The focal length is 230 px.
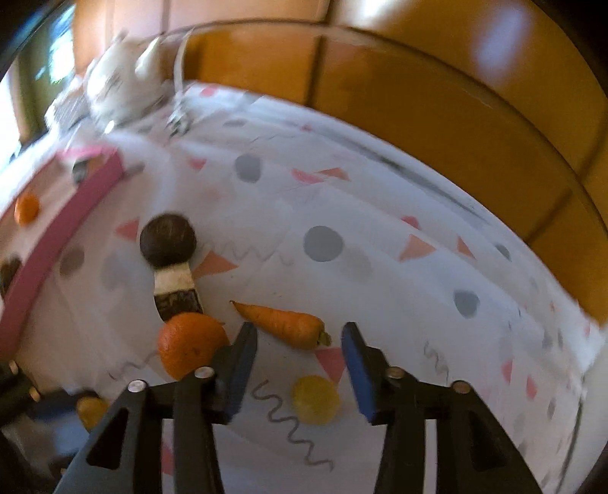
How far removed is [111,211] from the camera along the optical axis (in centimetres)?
15.9

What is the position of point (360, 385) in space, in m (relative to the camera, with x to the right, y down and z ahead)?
(0.024, 0.046, 0.078)

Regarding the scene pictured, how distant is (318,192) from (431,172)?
0.171 m

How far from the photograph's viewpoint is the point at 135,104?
0.251m

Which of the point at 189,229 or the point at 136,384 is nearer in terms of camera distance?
the point at 136,384

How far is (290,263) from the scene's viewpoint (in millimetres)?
164

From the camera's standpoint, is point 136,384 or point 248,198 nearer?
point 136,384

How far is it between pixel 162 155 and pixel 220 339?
210mm

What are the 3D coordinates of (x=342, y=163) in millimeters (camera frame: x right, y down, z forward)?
(49, -112, 239)

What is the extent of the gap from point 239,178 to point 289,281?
0.359 feet

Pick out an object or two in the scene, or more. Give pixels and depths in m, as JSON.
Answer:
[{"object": "small yellow fruit", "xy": [315, 399], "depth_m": 0.104}, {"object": "carrot", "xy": [283, 324], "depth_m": 0.128}]

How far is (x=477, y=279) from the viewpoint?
156 mm

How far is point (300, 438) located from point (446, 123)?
33.5 centimetres

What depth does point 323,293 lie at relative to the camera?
0.156m

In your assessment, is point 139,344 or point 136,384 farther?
point 139,344

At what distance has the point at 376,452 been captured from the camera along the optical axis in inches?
4.01

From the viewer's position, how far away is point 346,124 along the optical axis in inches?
10.15

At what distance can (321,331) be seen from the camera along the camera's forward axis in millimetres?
127
